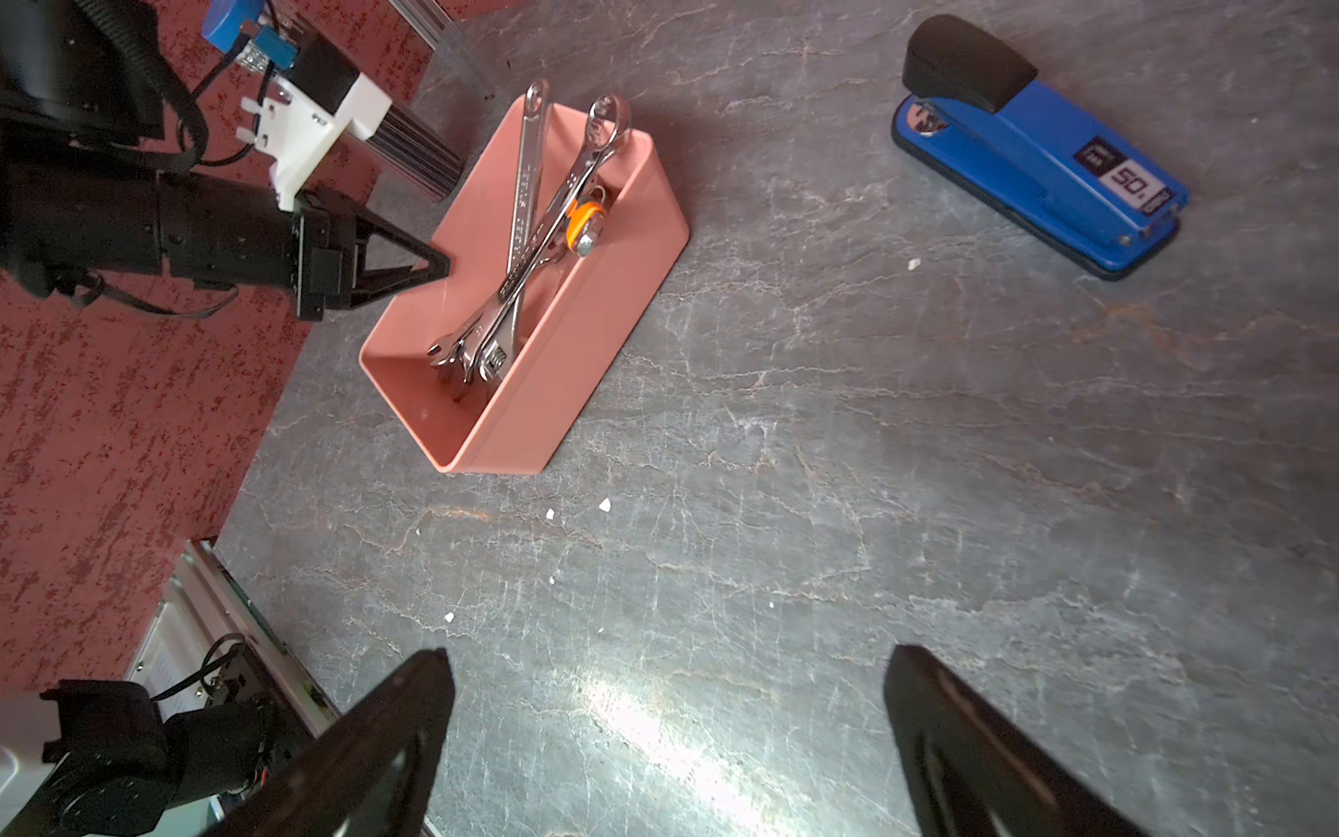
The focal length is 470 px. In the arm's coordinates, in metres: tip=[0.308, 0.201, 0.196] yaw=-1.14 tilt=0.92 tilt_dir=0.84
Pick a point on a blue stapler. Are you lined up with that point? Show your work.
Blue stapler: at (983, 123)
Going straight down, the gripper lands at: (824, 629)
Offset right in the image ≈ 0.112 m
Offset up in the image ≈ 0.225 m
Image right, in the arm's axes = (cos(yaw), sin(yaw)) = (cos(-1.14), sin(-1.14)) = (0.418, -0.909)
Image up, in the arm's axes = (-sin(yaw), cos(yaw)) = (0.909, 0.418)
Move = offset right × image right + offset up × image up = 0.112 × (0.418, -0.909) + 0.225 × (0.909, 0.418) = (0.251, -0.008) m
Goal = tip + move = (0.308, 0.201) + (0.251, -0.008) = (0.559, 0.193) m
Length of the move = √(0.251² + (-0.008)²) = 0.251 m
Lined up (within 0.02 m)? 0.251 ≥ 0.02, so no
